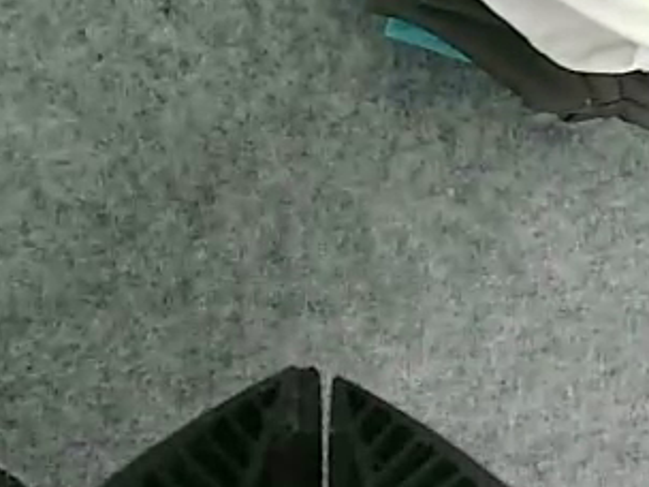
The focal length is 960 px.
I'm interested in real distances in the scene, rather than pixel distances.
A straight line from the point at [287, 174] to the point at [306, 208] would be 0.010 meters long.
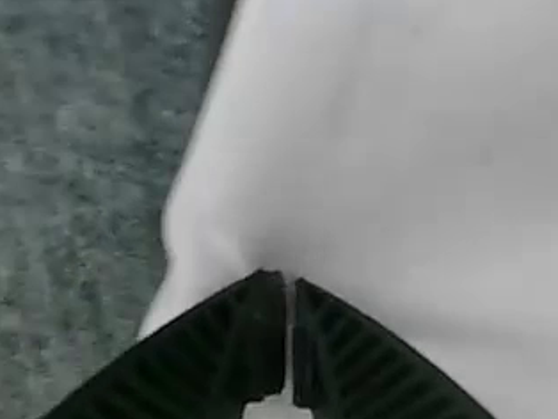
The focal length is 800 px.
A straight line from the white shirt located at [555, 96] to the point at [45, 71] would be 0.099 meters long.
